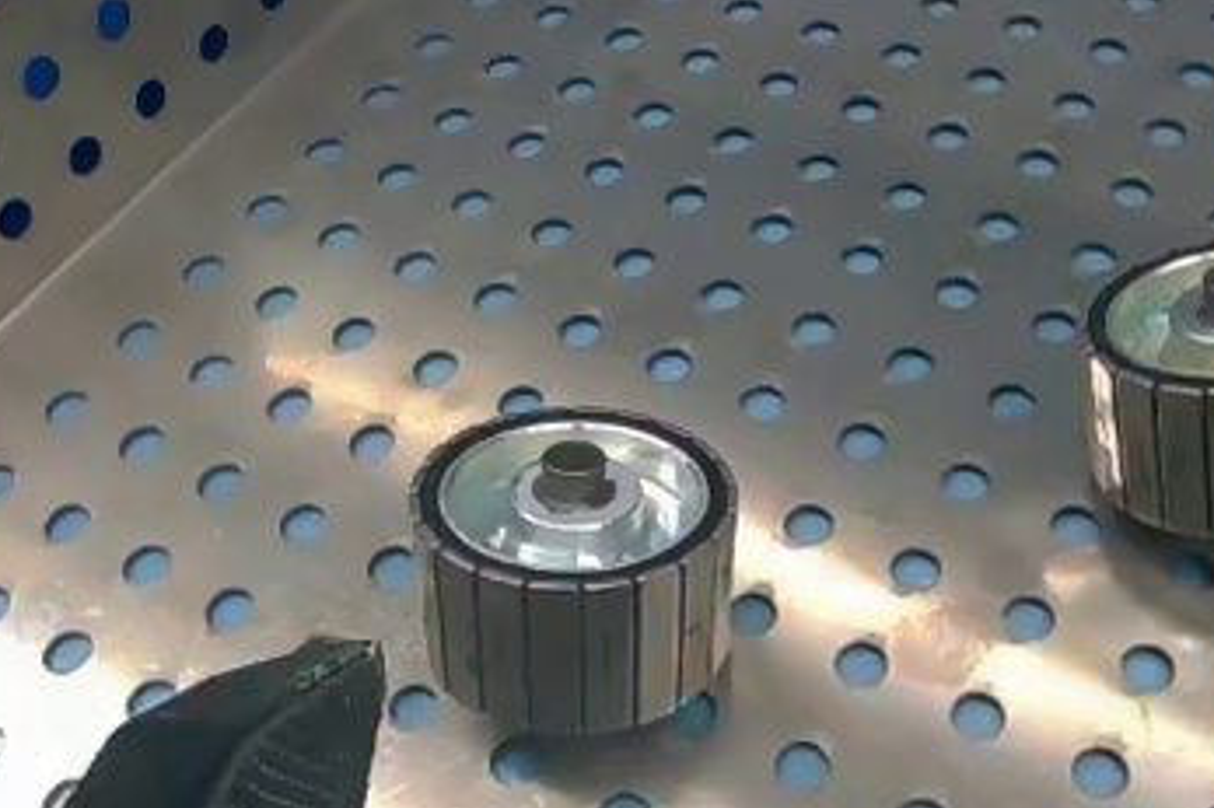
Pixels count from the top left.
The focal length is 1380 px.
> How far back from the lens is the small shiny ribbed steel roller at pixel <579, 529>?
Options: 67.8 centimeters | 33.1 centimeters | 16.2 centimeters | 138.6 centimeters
16.2 centimeters
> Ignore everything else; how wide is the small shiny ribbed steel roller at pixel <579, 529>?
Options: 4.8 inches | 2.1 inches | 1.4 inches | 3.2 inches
1.4 inches
